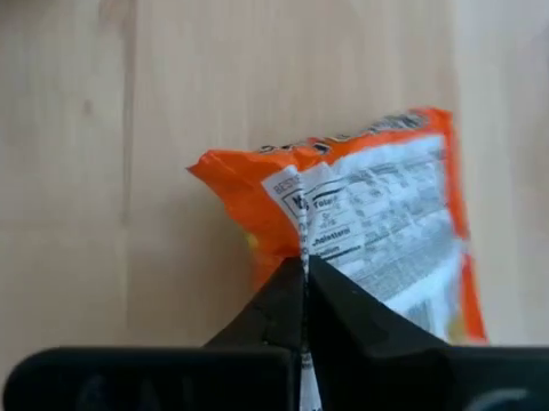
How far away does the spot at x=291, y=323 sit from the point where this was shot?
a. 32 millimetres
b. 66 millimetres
b
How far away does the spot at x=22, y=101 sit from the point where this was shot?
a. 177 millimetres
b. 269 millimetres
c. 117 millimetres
c
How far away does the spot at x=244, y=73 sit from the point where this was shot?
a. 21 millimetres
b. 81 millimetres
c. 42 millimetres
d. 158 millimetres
d
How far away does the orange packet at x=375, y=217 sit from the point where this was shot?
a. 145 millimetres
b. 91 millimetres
a
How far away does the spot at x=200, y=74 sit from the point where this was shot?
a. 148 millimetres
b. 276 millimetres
a
